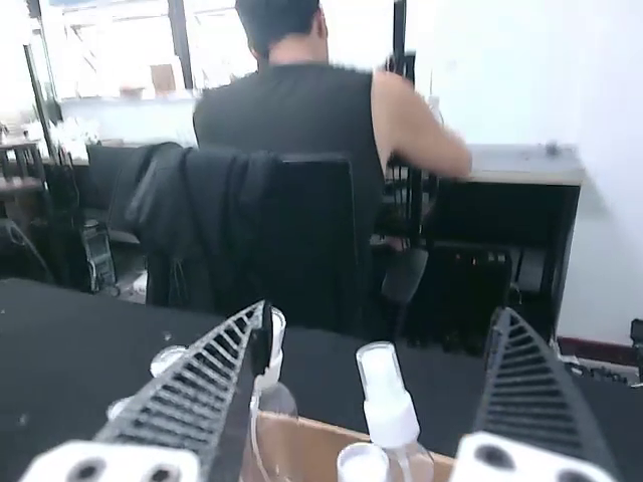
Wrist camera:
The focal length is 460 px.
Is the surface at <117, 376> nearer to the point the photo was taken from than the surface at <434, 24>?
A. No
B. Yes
B. Yes
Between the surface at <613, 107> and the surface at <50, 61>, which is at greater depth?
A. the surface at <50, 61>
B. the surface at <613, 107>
A. the surface at <50, 61>
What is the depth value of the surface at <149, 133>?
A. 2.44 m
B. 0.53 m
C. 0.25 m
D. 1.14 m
A. 2.44 m
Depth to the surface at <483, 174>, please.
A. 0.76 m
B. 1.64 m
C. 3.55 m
B. 1.64 m
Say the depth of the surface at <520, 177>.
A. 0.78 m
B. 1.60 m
B. 1.60 m
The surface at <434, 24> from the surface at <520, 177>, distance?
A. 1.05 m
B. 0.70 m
B. 0.70 m
